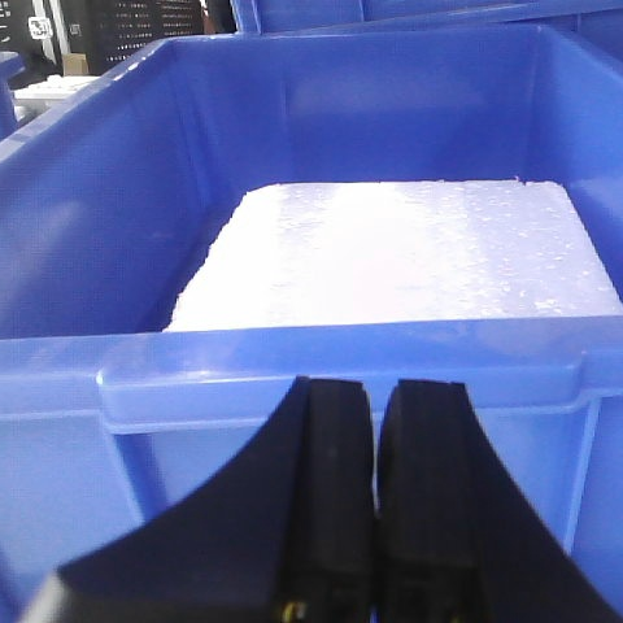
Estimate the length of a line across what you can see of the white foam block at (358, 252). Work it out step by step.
Real span ~ 24.0 cm
Endpoints: (205, 258), (592, 244)
Span in pixels = sqrt((592 - 205)**2 + (258 - 244)**2) = 387 px
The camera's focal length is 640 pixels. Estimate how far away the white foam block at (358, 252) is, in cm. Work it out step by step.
Distance from the camera = focal length * real span / span in pixels = 640 * 24.0 / 387 = 39.7 cm
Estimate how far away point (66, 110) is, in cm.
36.9
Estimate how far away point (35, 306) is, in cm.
31.0
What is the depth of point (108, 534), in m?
0.212
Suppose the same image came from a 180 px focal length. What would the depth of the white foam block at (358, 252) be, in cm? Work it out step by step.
Distance from the camera = focal length * real span / span in pixels = 180 * 24.0 / 387 = 11.2 cm
